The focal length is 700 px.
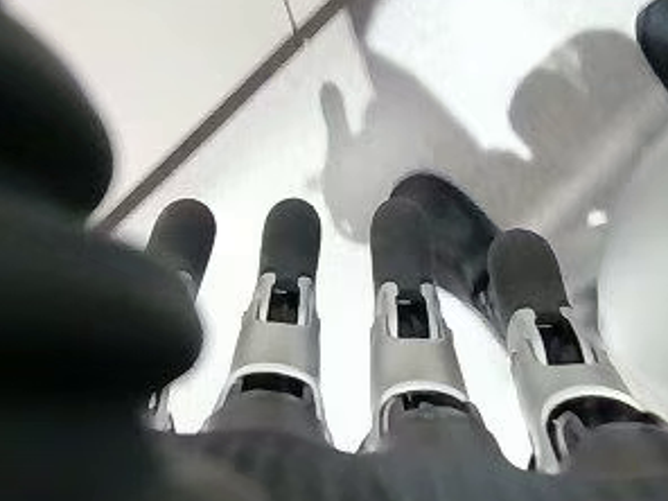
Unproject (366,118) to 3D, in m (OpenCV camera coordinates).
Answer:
(0.028, -0.111, 0.576)

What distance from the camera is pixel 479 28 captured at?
0.58m

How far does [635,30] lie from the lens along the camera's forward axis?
1.873ft

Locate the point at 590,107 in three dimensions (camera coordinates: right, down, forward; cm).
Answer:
(20.6, -11.8, 57.6)

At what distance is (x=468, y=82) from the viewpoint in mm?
580

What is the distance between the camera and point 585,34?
584mm

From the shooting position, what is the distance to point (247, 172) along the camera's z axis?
565 millimetres

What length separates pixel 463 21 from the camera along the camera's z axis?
58.5 cm

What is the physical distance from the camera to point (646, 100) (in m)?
0.57

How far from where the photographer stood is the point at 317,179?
57.0 cm

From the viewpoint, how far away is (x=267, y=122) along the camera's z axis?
566 millimetres
